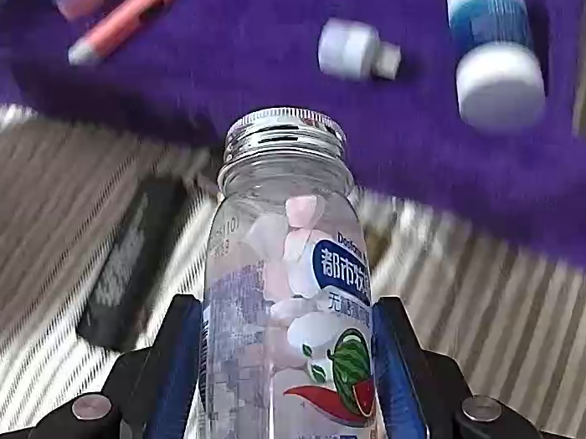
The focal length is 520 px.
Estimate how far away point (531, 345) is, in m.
0.16
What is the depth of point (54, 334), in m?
0.20
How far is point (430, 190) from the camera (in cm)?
17.4
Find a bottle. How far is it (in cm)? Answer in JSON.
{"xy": [287, 377], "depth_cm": 8.4}
